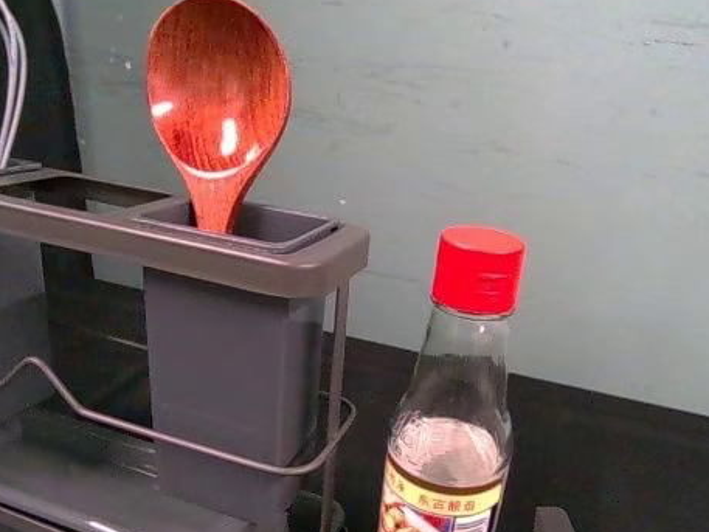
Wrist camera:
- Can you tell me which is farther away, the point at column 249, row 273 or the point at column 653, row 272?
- The point at column 653, row 272
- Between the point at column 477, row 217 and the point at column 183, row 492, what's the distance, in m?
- Approx. 0.582 m
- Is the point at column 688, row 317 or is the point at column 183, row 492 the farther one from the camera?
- The point at column 688, row 317
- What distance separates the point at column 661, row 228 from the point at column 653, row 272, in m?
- Approx. 0.053 m
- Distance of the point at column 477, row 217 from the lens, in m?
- Approx. 0.764 m
